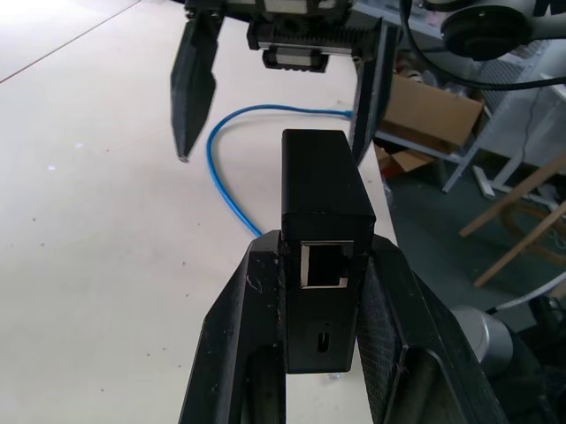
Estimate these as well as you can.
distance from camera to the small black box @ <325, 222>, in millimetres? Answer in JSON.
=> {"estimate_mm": 75}
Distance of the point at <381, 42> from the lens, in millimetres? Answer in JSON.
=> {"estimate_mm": 147}
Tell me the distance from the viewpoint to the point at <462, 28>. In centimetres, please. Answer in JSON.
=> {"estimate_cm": 22.6}
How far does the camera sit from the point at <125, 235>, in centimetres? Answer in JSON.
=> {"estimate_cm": 23.9}
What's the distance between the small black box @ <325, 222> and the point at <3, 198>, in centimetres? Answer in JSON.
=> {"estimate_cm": 25.8}
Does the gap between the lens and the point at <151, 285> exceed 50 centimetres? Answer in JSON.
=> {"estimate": false}
